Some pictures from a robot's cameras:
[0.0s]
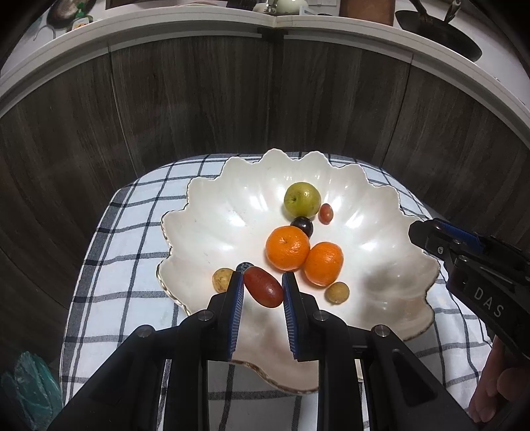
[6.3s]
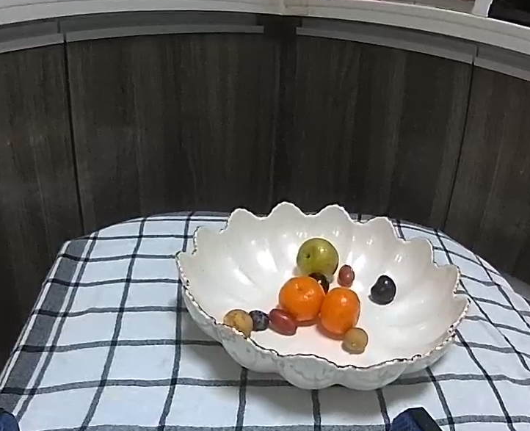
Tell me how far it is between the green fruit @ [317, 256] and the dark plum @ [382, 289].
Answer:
3.2 inches
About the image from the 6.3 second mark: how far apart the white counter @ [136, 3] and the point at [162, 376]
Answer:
19.8 inches
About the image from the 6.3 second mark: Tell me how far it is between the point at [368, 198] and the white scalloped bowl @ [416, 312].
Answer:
15.7 inches
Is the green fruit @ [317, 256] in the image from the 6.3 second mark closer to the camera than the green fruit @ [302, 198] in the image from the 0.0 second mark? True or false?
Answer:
false
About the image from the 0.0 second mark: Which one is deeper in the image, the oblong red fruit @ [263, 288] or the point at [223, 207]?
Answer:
the point at [223, 207]
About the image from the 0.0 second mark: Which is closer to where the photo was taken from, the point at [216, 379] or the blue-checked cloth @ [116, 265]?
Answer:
the point at [216, 379]
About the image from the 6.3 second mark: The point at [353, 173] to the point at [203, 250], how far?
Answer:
17.4 inches
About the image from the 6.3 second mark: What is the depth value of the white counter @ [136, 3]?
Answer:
22.6 inches
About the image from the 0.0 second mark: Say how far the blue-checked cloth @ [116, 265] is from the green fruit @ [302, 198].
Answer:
9.9 inches
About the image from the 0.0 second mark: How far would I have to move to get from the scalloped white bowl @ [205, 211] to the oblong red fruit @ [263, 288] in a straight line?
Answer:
5.7 inches
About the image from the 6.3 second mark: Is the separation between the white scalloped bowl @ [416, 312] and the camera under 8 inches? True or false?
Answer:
false
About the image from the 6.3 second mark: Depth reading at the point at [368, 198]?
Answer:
32.5 inches
